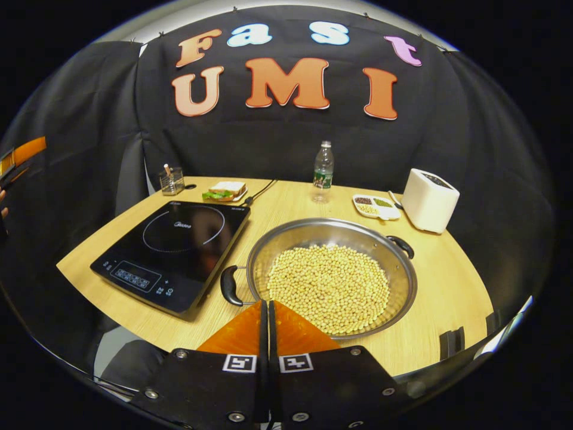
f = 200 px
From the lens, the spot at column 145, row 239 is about 12 inches away.
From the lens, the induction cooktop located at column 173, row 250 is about 12 inches away.
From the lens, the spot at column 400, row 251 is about 11 inches away.
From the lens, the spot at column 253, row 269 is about 10 inches away.
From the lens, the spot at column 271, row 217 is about 20 inches away.
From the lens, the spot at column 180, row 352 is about 2 inches away.
